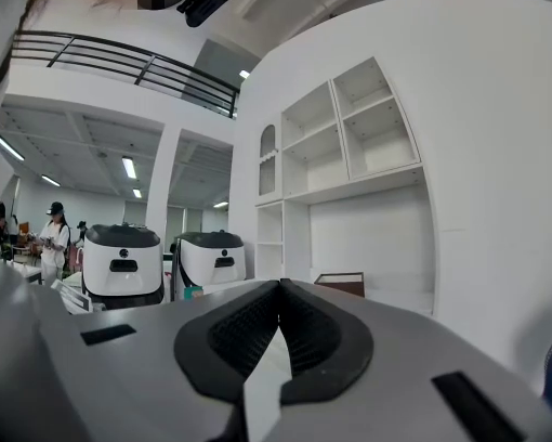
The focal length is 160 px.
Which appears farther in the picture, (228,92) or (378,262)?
(228,92)

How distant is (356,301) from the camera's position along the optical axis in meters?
0.080

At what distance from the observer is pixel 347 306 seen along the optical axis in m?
0.076

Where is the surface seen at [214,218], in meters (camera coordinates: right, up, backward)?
(-2.457, 0.078, -6.390)

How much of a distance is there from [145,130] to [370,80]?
112.85 inches

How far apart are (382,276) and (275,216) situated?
2.578 feet

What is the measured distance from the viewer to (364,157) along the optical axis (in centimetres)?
75.1

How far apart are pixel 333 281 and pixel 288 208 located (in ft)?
1.511

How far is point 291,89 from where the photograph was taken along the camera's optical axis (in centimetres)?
123.4

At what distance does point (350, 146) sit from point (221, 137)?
1.947 meters

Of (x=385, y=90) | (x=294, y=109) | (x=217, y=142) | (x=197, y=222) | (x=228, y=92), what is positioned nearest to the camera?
(x=385, y=90)

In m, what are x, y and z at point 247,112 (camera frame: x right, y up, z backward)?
(-0.396, 1.443, -1.885)

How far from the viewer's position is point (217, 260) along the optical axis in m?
1.178

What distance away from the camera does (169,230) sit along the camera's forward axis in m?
5.536

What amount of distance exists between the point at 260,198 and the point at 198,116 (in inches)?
67.02

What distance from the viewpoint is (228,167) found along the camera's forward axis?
3306mm

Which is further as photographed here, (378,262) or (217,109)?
(217,109)

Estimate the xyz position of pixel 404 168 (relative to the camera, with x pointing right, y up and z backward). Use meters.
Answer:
(0.440, 0.169, -0.452)

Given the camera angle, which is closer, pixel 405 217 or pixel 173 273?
pixel 405 217

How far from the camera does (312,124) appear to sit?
1034 mm

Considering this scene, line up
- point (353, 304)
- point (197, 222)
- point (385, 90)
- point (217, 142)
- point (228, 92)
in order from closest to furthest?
1. point (353, 304)
2. point (385, 90)
3. point (217, 142)
4. point (228, 92)
5. point (197, 222)

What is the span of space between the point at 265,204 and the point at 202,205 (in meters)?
5.388

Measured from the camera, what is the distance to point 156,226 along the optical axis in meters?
1.534
